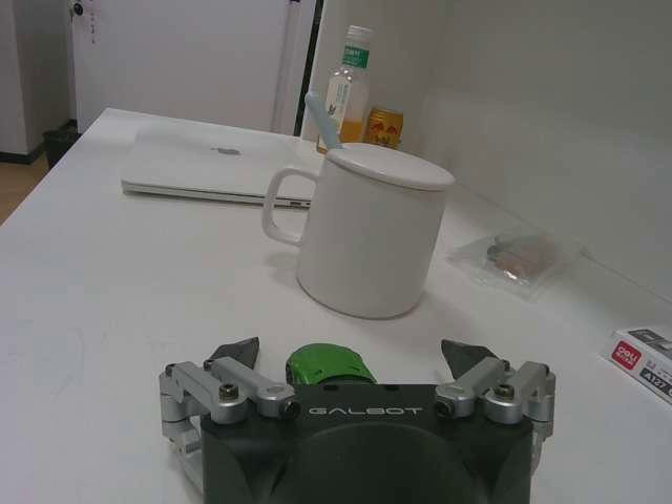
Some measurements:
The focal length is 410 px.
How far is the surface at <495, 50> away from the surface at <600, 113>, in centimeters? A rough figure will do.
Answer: The distance is about 24 cm.
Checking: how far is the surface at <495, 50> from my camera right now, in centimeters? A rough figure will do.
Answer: Roughly 65 cm.
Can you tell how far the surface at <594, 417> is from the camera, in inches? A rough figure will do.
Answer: Around 8 in.
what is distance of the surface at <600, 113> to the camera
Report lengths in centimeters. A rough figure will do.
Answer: 48 cm, roughly.
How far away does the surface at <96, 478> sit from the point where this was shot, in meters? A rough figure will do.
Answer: The camera is 0.14 m from the surface at <96, 478>.
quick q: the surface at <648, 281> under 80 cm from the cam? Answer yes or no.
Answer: yes
